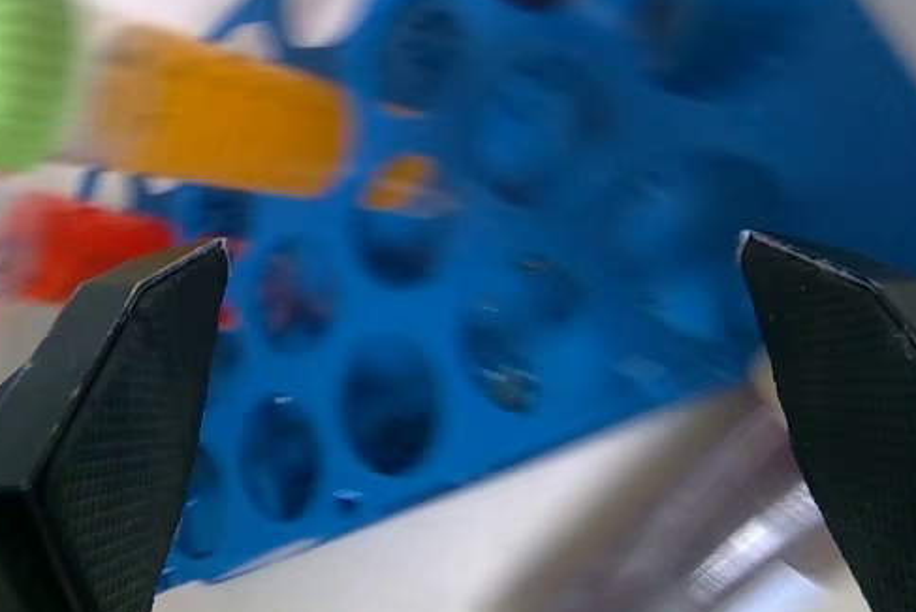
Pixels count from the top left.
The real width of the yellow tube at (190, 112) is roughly 1.0 inches.
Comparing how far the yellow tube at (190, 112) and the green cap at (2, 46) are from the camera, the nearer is the green cap.
